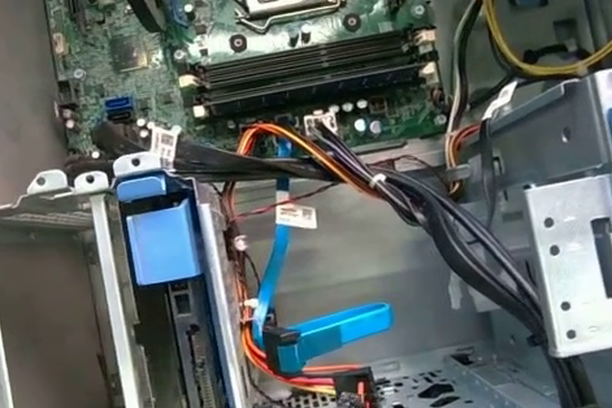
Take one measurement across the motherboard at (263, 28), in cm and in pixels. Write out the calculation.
Actual size ≈ 24.7 cm
Edges: (51, 31), (433, 26)
Size in pixels = sqrt((433 - 51)^2 + (31 - 26)^2) = 382 px
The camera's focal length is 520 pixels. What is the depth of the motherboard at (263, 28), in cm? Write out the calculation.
Distance = focal length * actual size / size in pixels = 520 * 24.7 / 382 = 33.6 cm
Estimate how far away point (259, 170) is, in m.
0.271
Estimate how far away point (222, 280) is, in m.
0.200
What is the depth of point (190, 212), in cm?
20.0
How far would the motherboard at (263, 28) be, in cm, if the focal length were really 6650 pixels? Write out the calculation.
Distance = focal length * actual size / size in pixels = 6650 * 24.7 / 382 = 430.0 cm
